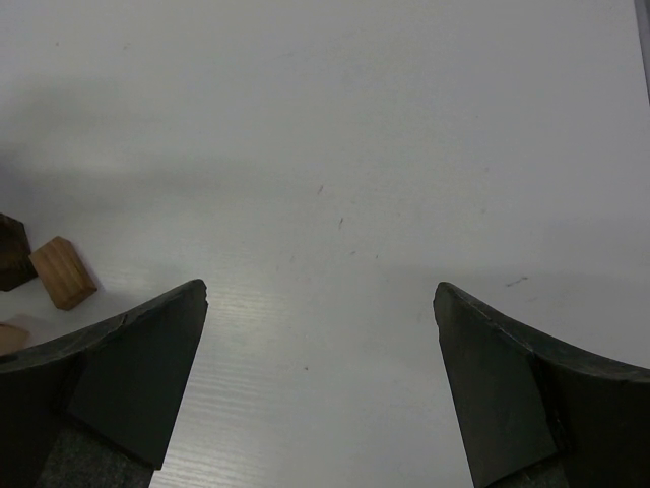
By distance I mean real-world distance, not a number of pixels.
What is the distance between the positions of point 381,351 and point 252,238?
0.142 metres

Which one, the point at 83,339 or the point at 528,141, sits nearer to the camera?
the point at 83,339

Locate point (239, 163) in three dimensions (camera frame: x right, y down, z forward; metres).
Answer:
(-0.087, -0.072, 0.367)

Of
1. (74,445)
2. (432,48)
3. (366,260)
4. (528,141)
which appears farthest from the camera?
(432,48)

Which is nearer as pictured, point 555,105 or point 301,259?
point 301,259

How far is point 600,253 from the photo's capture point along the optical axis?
0.314 m

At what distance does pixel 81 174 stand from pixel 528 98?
16.76 inches

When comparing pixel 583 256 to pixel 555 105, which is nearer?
pixel 583 256

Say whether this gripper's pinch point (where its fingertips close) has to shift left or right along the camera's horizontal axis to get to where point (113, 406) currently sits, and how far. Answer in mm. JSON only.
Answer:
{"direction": "left", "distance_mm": 44}

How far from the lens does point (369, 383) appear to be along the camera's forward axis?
0.297m

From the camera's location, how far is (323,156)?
14.26 inches

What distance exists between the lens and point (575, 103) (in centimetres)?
35.9

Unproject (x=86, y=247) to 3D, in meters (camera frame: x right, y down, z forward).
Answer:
(-0.220, 0.005, 0.352)

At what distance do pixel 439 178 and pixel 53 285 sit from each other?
0.337 m

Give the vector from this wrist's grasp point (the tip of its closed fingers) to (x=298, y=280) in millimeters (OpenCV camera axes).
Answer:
(-24, 13, 178)

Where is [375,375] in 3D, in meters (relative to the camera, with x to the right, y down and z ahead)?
(0.031, 0.100, 0.299)

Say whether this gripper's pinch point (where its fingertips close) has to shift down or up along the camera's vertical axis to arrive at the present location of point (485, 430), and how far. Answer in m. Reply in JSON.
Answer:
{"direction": "down", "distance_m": 0.029}

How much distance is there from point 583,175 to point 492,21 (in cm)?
18.3

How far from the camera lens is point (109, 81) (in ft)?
1.347

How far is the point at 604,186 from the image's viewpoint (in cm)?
33.2

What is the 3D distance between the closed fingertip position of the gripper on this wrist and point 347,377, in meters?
0.173

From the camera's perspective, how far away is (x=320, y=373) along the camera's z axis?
0.303 meters

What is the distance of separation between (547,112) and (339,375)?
0.967ft

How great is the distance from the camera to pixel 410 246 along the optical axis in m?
0.329

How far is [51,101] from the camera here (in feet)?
1.340

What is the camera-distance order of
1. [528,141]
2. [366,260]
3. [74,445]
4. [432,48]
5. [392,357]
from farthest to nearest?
[432,48]
[528,141]
[366,260]
[392,357]
[74,445]

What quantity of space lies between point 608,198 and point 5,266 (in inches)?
19.81
